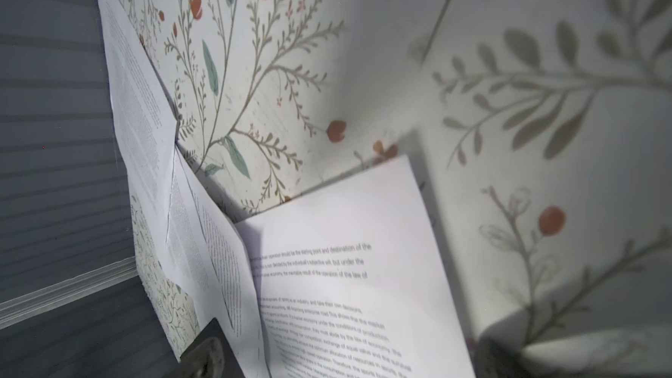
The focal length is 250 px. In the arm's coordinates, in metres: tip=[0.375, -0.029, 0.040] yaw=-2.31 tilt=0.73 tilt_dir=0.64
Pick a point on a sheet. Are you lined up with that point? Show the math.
Sheet: pixel (369, 362)
Spot straight below the gripper: (393, 305)
Error right in the image ≈ -0.013 m
Error up in the image ≈ -0.045 m
Image right, in the arm's axes = (cos(yaw), sin(yaw)) = (cos(-2.31), sin(-2.31)) = (-0.674, -0.739)
Image up, in the arm's axes = (-sin(yaw), cos(yaw)) = (0.739, -0.674)
Move = error right × image right + error up × image up = -0.013 × (-0.674, -0.739) + (-0.045) × (0.739, -0.674) = (-0.024, 0.040) m
Target = tip + move = (0.375, -0.029) + (-0.024, 0.040) = (0.351, 0.011) m
Distance to move = √((-0.024)² + 0.040²) = 0.047 m
Lined up (within 0.02 m)? 0.047 ≥ 0.02, so no
